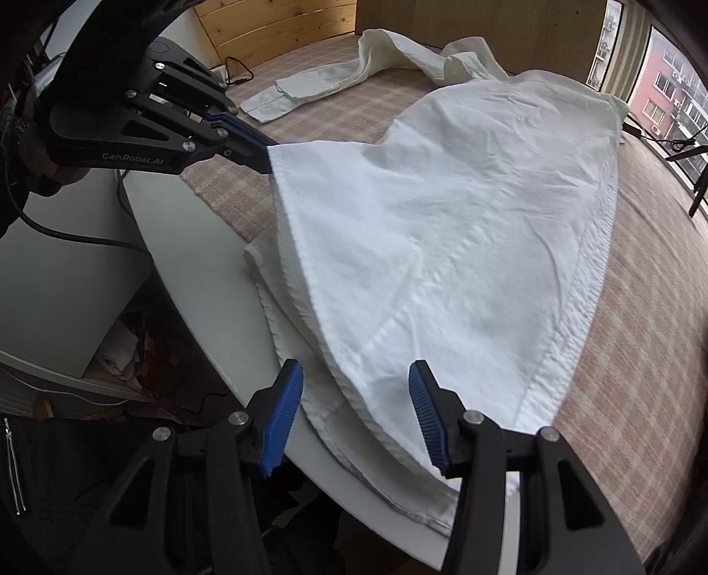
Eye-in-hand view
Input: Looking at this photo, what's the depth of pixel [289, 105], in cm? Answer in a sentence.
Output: In camera coordinates, pixel [289, 105] has a depth of 29.1 centimeters.
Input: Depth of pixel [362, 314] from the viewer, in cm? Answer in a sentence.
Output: In camera coordinates, pixel [362, 314] has a depth of 15.1 centimeters.
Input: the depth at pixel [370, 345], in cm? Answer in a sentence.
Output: In camera coordinates, pixel [370, 345] has a depth of 14.5 centimeters.
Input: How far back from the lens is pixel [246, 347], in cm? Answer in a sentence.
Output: From where the picture was taken, pixel [246, 347] is about 17.6 centimeters away.
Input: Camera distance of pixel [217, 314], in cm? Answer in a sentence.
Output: Along the camera's viewing axis, pixel [217, 314] is 18.9 centimeters out.
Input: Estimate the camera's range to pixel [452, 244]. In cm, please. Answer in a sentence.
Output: Pixel [452, 244] appears at a camera distance of 17.0 centimeters.
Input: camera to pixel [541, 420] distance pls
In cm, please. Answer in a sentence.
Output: From where the picture was taken, pixel [541, 420] is about 12.5 centimeters away.
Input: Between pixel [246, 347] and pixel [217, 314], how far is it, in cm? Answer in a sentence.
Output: Taking depth into account, pixel [217, 314] and pixel [246, 347] are 3.9 centimeters apart.
